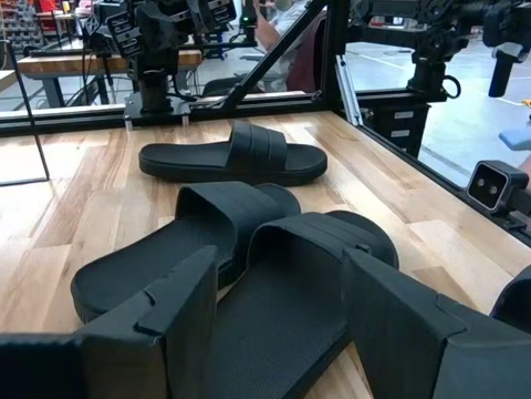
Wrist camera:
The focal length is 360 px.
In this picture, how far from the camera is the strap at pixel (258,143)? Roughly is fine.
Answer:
48 cm
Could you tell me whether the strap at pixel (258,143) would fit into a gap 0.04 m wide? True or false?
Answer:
False
